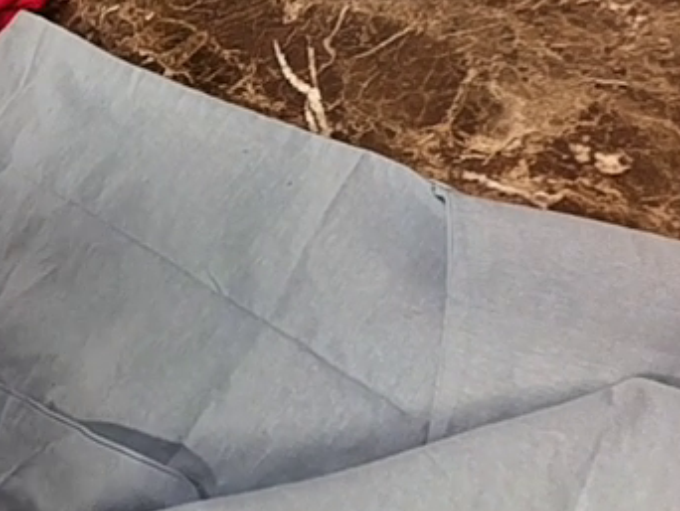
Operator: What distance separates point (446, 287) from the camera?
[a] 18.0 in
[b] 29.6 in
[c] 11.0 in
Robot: [c]
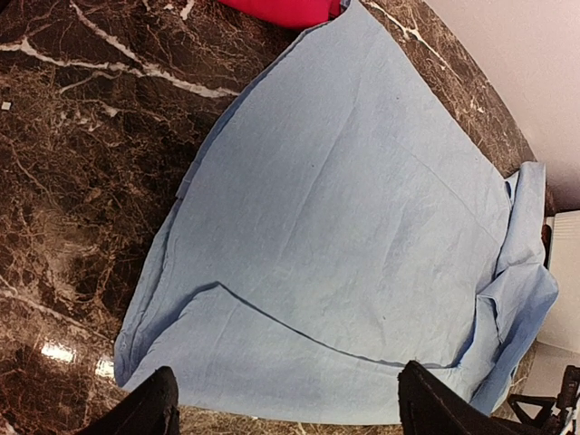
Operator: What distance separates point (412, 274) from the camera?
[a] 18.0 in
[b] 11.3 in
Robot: [b]
